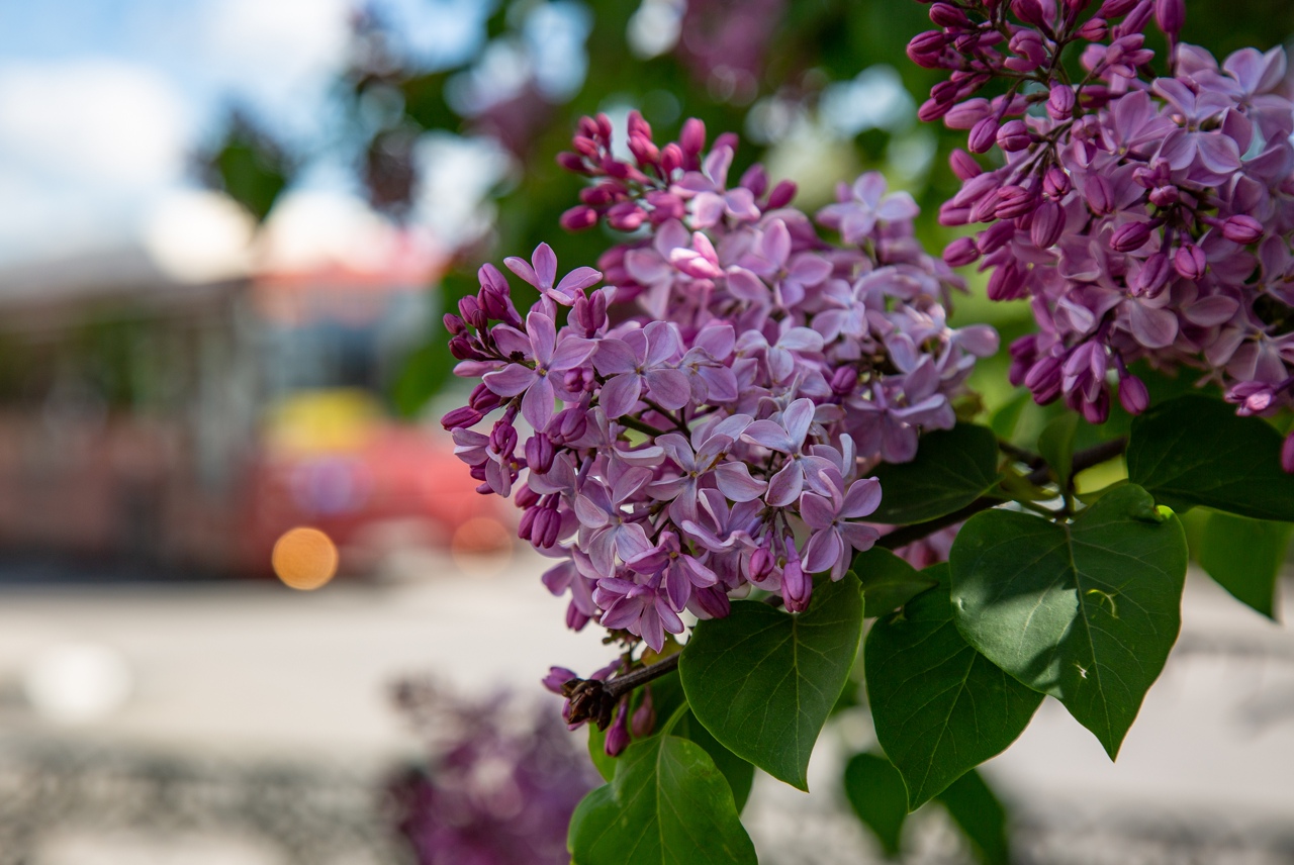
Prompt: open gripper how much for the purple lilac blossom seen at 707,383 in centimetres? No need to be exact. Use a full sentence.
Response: The breadth of the purple lilac blossom seen at 707,383 is about 10 cm.

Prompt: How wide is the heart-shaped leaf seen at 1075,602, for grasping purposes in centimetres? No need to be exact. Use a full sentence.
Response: The real-world width of the heart-shaped leaf seen at 1075,602 is close to 5 cm.

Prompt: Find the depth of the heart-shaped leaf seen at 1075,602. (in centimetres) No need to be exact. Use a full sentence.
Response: The scene depth at the heart-shaped leaf seen at 1075,602 is 35 cm.

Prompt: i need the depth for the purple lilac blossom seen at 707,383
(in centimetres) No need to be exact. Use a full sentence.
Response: The z-distance from the camera to the purple lilac blossom seen at 707,383 is 36 cm.

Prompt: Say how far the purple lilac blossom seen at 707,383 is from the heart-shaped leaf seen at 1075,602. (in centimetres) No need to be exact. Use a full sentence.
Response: The distance separating the purple lilac blossom seen at 707,383 and the heart-shaped leaf seen at 1075,602 is roughly 9 cm.

